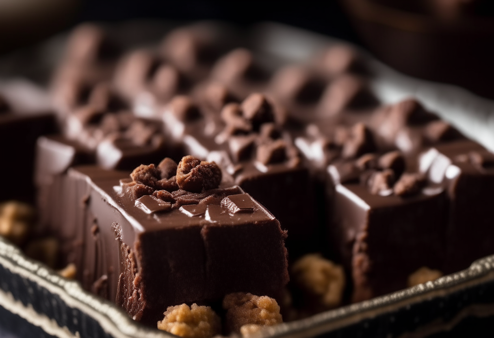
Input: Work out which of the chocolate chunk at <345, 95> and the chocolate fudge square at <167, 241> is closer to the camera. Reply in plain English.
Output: Depth-wise, of the chocolate chunk at <345, 95> and the chocolate fudge square at <167, 241>, the nearer is the chocolate fudge square.
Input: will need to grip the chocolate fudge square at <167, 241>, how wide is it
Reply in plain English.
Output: To grasp the chocolate fudge square at <167, 241>, the gripper must open about 32 millimetres.
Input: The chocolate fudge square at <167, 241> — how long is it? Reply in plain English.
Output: Taking its longest dimension, the chocolate fudge square at <167, 241> measures about 44 millimetres.
